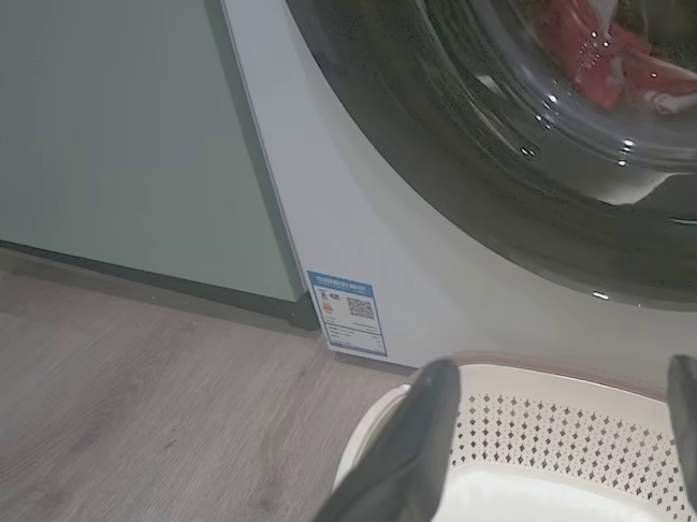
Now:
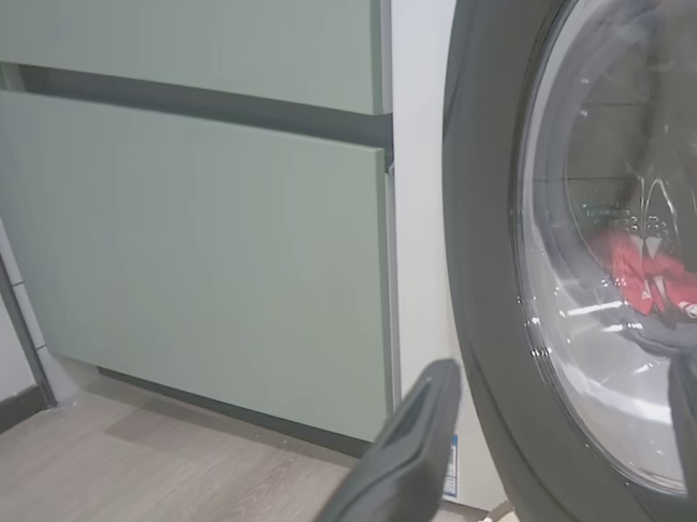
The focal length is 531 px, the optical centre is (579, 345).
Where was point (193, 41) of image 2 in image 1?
out of view
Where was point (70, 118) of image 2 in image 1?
out of view
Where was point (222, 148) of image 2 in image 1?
out of view
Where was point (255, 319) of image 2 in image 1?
[87, 146]
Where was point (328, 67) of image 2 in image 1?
out of view
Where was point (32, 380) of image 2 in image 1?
out of view
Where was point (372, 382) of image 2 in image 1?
[258, 227]
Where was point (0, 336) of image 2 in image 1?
out of view
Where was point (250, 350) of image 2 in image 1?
[97, 190]
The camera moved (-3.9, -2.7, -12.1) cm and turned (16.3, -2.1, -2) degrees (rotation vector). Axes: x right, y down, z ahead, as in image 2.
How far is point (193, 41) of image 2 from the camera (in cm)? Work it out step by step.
Match in image 1: out of view, so can't triangulate
Estimated depth ≈ 50.6 cm
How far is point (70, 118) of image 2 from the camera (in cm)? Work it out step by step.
Match in image 1: out of view, so can't triangulate
Estimated depth ≈ 58.0 cm
